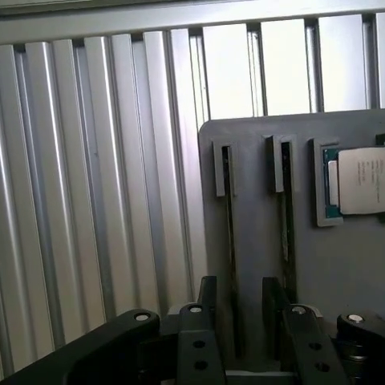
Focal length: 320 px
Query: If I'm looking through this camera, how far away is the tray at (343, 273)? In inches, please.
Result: 8.3
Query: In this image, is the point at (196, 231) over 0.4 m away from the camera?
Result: No
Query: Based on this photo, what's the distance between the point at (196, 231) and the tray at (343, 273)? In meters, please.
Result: 0.107
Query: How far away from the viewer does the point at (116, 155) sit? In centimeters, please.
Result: 22.8
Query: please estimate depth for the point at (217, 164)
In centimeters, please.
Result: 19.4
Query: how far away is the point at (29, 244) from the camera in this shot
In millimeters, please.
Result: 235
